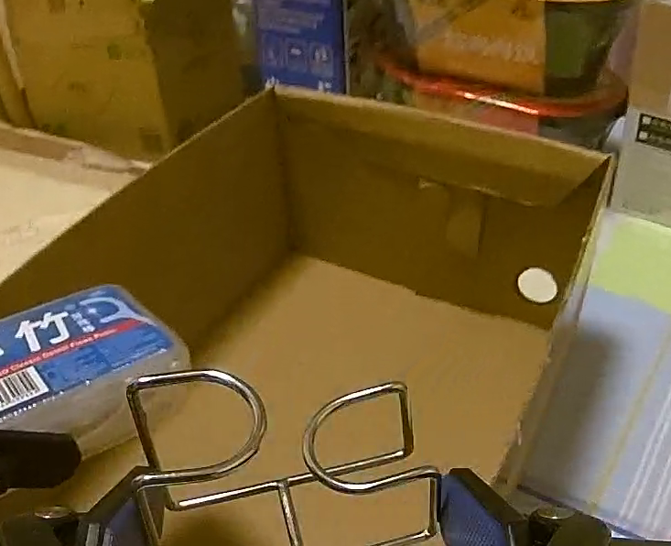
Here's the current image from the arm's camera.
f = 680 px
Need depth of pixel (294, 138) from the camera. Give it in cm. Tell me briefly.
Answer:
It's 43 cm away.
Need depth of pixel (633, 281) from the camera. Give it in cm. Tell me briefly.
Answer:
It's 45 cm away.
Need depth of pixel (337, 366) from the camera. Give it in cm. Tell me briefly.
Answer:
It's 40 cm away.
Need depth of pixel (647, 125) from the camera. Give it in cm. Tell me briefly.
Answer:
It's 47 cm away.
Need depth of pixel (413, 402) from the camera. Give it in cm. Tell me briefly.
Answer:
It's 38 cm away.
